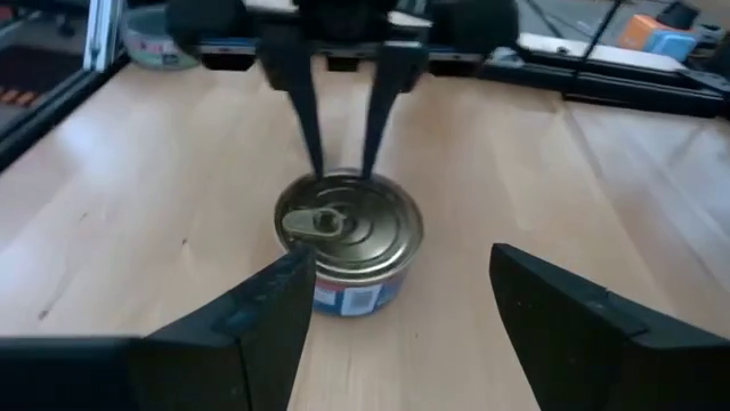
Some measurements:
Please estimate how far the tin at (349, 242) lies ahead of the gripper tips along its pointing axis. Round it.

8 cm or so.

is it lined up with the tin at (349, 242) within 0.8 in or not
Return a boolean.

False

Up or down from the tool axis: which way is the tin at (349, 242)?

You'd move down.

